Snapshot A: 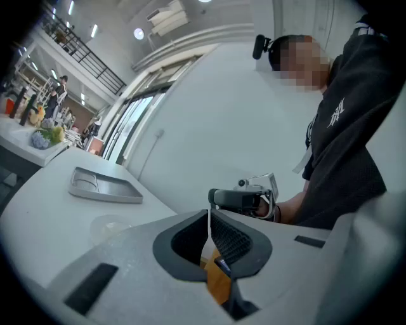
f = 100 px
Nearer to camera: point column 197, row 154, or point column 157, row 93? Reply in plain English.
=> In this photo, of point column 197, row 154 and point column 157, row 93, the one closer to the camera is point column 197, row 154.
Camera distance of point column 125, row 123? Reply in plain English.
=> The camera is separated from point column 125, row 123 by 2098 millimeters.
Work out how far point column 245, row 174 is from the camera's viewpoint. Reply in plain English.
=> Point column 245, row 174 lies at roughly 584 millimeters from the camera.
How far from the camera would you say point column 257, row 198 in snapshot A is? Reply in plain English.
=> The camera sees point column 257, row 198 in snapshot A at a depth of 169 millimeters.
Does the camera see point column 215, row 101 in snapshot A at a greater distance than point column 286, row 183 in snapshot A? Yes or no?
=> Yes.
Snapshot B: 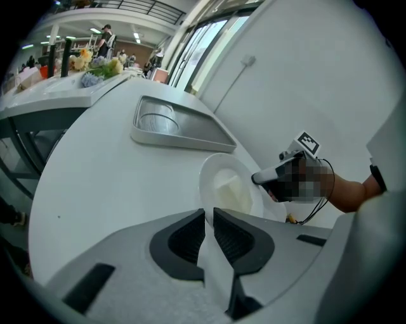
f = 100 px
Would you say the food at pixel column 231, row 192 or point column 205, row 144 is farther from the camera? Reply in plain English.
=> Of the food at pixel column 231, row 192 and point column 205, row 144, the more distant from the viewpoint is point column 205, row 144.
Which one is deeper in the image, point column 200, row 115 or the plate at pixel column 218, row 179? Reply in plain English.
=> Comparing point column 200, row 115 and the plate at pixel column 218, row 179, the more distant object is point column 200, row 115.
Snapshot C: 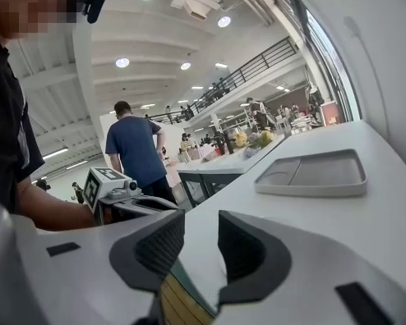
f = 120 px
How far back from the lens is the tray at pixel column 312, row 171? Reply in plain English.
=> From the lens, the tray at pixel column 312, row 171 is about 316 millimeters away.
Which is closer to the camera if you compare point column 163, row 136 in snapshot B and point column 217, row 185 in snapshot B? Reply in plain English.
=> Of point column 163, row 136 in snapshot B and point column 217, row 185 in snapshot B, the camera is closer to point column 217, row 185 in snapshot B.
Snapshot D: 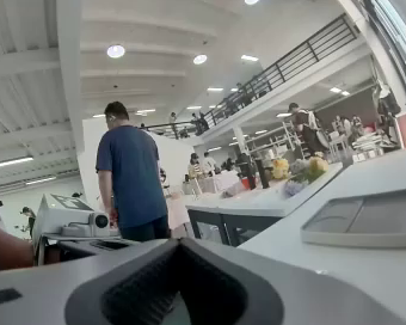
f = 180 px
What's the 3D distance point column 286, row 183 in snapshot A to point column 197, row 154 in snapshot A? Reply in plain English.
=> As the crow flies, point column 286, row 183 in snapshot A to point column 197, row 154 in snapshot A is 642 millimeters.
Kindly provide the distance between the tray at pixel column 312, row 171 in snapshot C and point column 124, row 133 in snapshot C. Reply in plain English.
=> The estimated distance from point column 124, row 133 in snapshot C to the tray at pixel column 312, row 171 in snapshot C is 1260 millimeters.
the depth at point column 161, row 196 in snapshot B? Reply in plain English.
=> Measured from the camera, point column 161, row 196 in snapshot B is 128 millimeters away.
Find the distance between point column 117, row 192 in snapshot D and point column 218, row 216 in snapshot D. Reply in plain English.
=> The 3D distance between point column 117, row 192 in snapshot D and point column 218, row 216 in snapshot D comes to 693 millimeters.
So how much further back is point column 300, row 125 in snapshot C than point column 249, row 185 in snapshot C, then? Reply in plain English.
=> How much farther point column 300, row 125 in snapshot C is than point column 249, row 185 in snapshot C from the camera: 2765 millimeters.
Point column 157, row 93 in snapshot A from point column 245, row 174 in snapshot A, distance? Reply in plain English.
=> Point column 157, row 93 in snapshot A and point column 245, row 174 in snapshot A are 2597 millimeters apart.
